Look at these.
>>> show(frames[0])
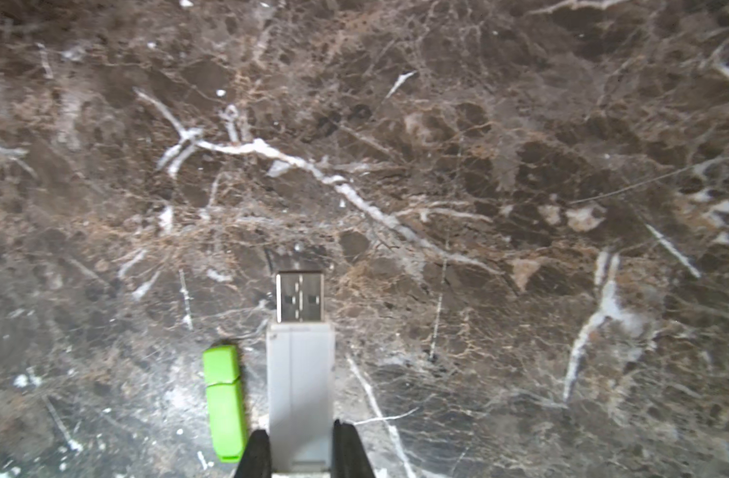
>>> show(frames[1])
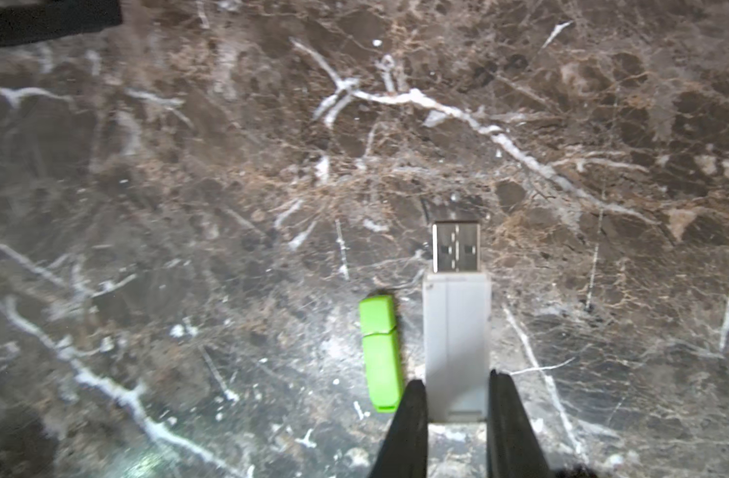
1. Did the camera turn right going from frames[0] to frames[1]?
no
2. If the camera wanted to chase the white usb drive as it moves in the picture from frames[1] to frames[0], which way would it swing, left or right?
left
